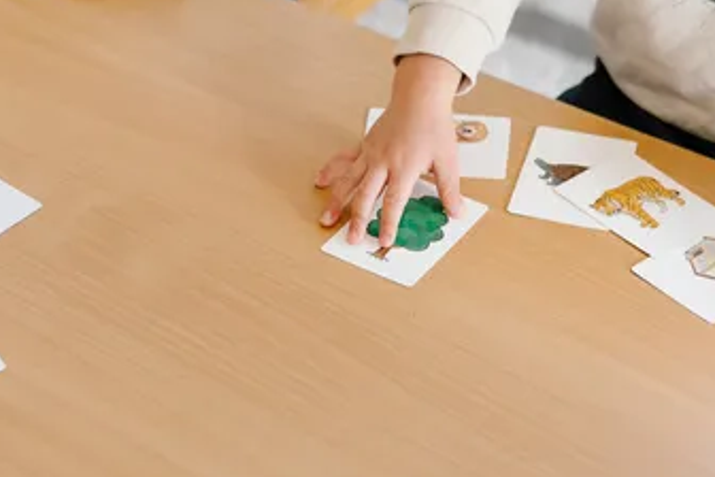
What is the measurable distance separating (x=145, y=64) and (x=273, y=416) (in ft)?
1.56

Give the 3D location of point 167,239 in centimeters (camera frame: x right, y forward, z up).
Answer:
(-16, 128, 0)

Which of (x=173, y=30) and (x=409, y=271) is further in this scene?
(x=173, y=30)

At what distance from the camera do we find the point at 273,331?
1201mm

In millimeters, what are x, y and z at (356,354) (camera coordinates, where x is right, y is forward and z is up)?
(-1, 1182, -92)

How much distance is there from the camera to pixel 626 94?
166cm

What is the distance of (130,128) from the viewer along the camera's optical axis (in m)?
1.39

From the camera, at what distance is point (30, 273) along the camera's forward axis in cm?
125

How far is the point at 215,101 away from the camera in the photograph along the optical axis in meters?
1.42

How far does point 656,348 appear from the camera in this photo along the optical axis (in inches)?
46.9

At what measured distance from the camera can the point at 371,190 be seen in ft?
4.25

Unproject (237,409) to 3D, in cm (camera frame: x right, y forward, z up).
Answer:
(-9, 114, -13)

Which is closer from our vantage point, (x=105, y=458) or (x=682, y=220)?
(x=105, y=458)

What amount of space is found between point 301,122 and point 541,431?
0.43 meters

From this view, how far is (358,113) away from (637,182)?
0.27 metres

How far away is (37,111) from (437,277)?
43cm

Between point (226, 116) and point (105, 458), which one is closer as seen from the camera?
point (105, 458)

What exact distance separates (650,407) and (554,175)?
0.92ft

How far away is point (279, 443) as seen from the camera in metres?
1.11

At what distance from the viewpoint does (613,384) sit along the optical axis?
45.7 inches

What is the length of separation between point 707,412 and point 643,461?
0.24 ft
